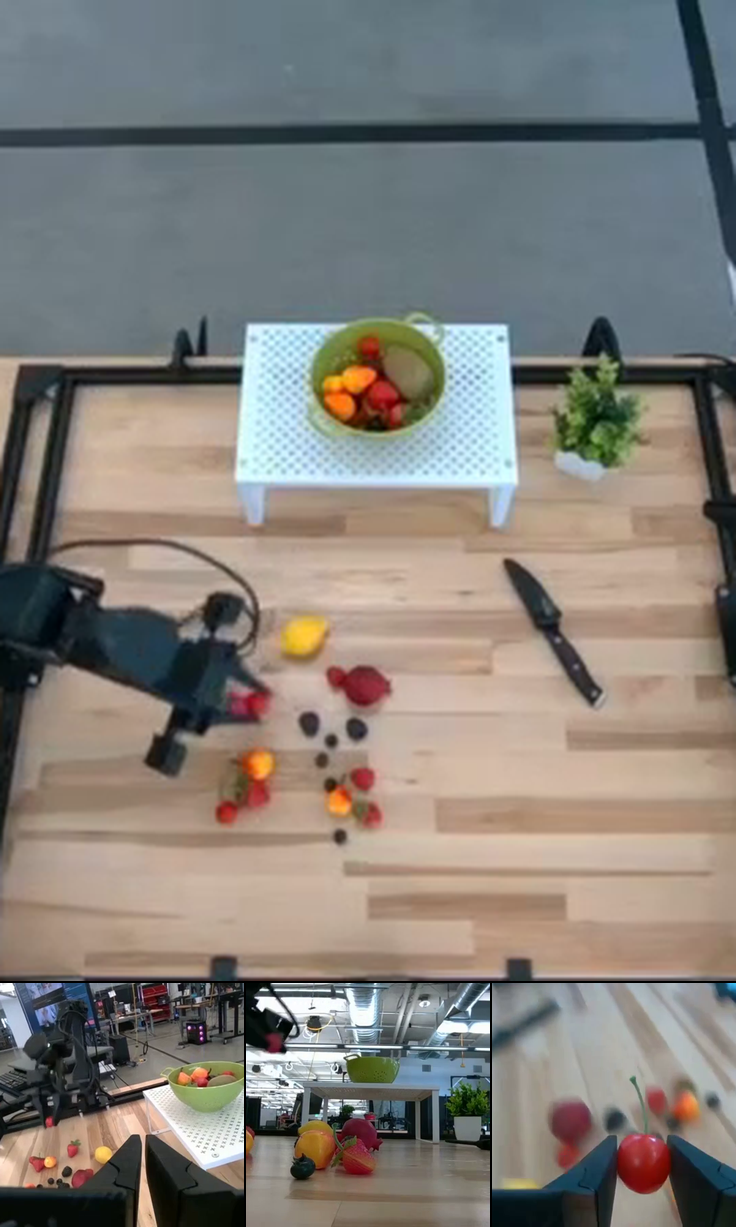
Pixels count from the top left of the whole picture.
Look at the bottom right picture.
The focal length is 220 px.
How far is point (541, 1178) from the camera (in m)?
0.23
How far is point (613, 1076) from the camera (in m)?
0.30
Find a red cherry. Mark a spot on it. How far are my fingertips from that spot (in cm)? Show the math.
Where the fingertips would meet: at (645, 1145), depth ≈ 11.0 cm
Red cherry: at (643, 1162), depth ≈ 8.5 cm
Forward = object depth - fingertip depth = 8.5 - 11.0 = -2.5 cm
Right of the fingertips ≈ -0.3 cm
Down from the fingertips ≈ 0.2 cm
Distance = √(forward² + right² + down²) = √((-2.5)² + (-0.3)² + 0.2²) = 2.5 cm
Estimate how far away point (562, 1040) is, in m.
0.35
